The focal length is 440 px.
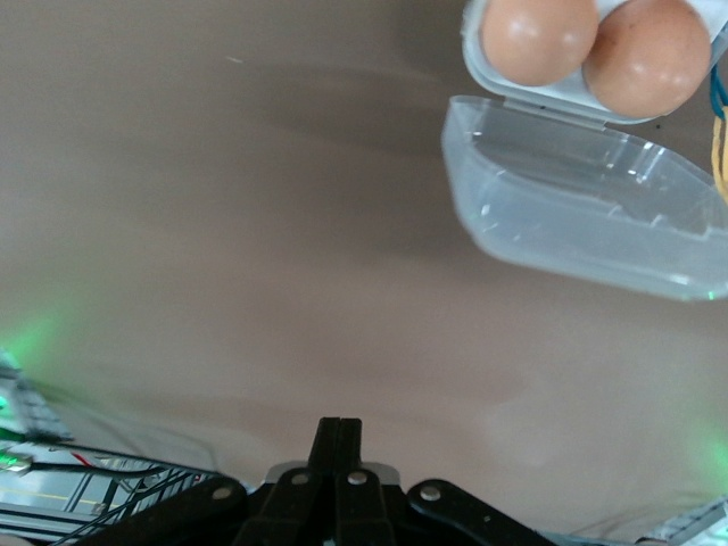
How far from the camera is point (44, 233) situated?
332mm

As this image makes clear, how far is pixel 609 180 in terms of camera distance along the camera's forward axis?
0.739ft

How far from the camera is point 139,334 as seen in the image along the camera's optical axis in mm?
411

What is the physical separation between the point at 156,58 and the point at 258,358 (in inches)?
10.61

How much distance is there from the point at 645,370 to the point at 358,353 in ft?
0.823

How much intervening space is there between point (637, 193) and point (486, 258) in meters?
0.107

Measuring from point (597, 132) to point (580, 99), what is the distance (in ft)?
0.091

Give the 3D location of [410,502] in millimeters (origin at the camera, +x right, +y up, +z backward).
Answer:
(10, -55, -108)

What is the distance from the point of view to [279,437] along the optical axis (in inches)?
20.84

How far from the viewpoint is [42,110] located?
26.0 cm

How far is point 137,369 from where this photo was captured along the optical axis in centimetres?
45.4

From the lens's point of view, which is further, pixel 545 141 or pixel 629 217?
pixel 545 141

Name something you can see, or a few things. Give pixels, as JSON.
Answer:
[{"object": "clear lid", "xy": [581, 217]}]

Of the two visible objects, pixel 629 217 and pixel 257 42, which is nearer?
pixel 629 217

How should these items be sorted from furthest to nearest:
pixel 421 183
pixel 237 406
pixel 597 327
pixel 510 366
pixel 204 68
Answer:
pixel 237 406
pixel 510 366
pixel 597 327
pixel 421 183
pixel 204 68

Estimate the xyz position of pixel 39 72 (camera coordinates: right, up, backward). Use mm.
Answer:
(-183, 115, -244)

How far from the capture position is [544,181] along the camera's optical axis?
221 millimetres

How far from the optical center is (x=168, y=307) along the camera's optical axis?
0.379 metres
